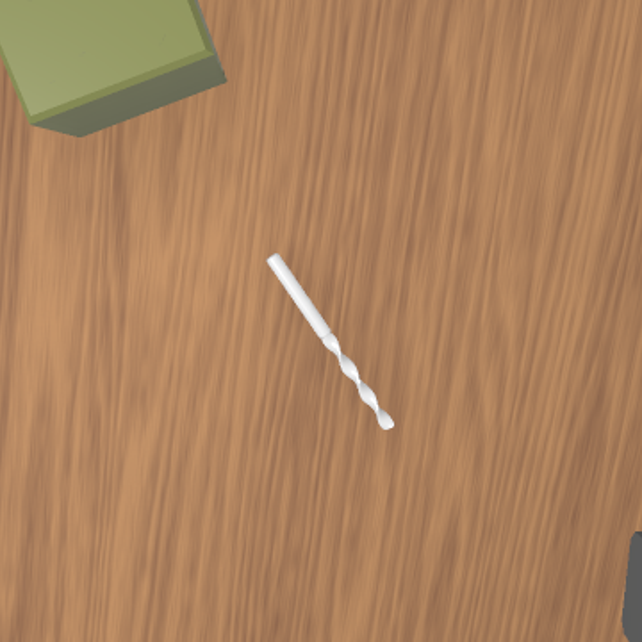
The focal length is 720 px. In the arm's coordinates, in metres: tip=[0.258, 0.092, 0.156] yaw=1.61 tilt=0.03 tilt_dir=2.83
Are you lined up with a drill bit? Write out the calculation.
Drill bit: pixel (327, 336)
Spot straight below the gripper: (284, 428)
Error right in the picture: about 0.011 m
Error up in the picture: about 0.025 m
Picture right, in the arm's axes = (cos(yaw), sin(yaw)) = (cos(1.61), sin(1.61)) = (-0.039, 0.999)
Picture up, in the arm's axes = (-sin(yaw), cos(yaw)) = (-0.999, -0.039)
Move = error right * picture right + error up * picture up = 0.011 * (-0.039, 0.999) + 0.025 * (-0.999, -0.039) = (-0.025, 0.010) m
New position = tip + move = (0.258, 0.092) + (-0.025, 0.010) = (0.233, 0.102) m
Distance to move = sqrt((-0.025)^2 + 0.010^2) = 0.027 m
Lined up (within 0.02 m)? 0.027 >= 0.02, so no
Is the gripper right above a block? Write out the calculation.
Block: pixel (102, 57)
Spot straight below the gripper: (284, 428)
Error right in the picture: about -0.034 m
Error up in the picture: about 0.083 m
Picture right, in the arm's axes = (cos(yaw), sin(yaw)) = (cos(1.61), sin(1.61)) = (-0.039, 0.999)
Picture up, in the arm's axes = (-sin(yaw), cos(yaw)) = (-0.999, -0.039)
Move = error right * picture right + error up * picture up = -0.034 * (-0.039, 0.999) + 0.083 * (-0.999, -0.039) = (-0.082, -0.037) m
New position = tip + move = (0.258, 0.092) + (-0.082, -0.037) = (0.176, 0.055) m
Distance to move = sqrt((-0.082)^2 + (-0.037)^2) = 0.090 m
Lined up (within 0.02 m)? 0.090 >= 0.02, so no
